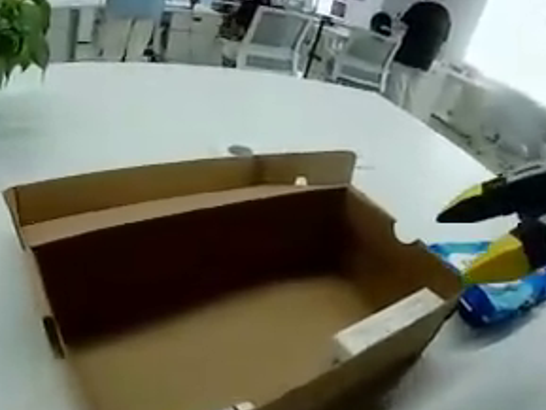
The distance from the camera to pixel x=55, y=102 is 65.5cm.
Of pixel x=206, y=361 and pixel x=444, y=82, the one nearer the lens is pixel x=206, y=361.
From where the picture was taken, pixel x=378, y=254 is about 35.9cm away.
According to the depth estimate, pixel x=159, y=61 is 288.5cm from the camera.
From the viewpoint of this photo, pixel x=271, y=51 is 268.2cm away.
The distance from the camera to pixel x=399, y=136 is 91.5cm.
